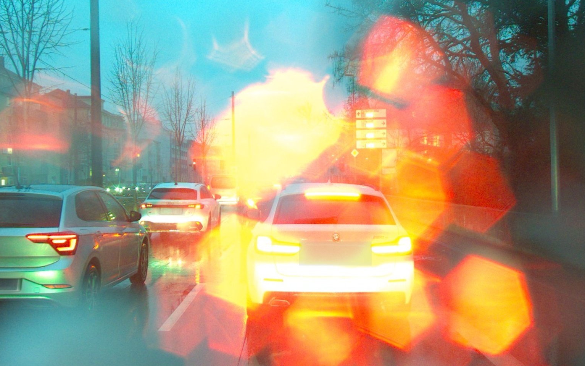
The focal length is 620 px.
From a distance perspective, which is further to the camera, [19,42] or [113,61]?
[113,61]

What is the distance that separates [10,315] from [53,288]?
17.5 inches

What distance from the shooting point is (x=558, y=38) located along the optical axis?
48.0 feet

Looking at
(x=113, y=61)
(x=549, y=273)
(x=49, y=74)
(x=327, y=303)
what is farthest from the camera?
(x=113, y=61)

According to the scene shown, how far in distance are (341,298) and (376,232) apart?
71 cm

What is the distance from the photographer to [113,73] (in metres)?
23.4

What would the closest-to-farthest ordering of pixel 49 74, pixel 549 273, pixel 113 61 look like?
pixel 549 273, pixel 49 74, pixel 113 61

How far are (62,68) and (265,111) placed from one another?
9.59 meters

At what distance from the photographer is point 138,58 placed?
24.3 metres

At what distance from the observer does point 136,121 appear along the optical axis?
24132 mm

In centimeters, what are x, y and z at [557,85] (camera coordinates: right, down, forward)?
(531, -186, 1224)

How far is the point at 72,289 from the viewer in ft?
20.3

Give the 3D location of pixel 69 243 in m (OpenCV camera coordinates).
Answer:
(-2.25, 0.58, 6.25)

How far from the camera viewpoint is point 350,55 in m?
35.5

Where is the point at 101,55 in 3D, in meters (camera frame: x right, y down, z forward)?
(-5.90, -3.76, 19.13)

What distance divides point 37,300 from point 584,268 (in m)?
8.02

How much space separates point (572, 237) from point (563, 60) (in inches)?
236

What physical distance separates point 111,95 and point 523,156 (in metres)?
15.6

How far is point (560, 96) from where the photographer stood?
14110 mm

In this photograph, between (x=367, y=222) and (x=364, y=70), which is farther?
(x=364, y=70)

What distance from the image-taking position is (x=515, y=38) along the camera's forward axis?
46.6 feet

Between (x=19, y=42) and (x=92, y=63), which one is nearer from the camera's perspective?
(x=19, y=42)

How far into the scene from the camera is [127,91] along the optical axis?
938 inches
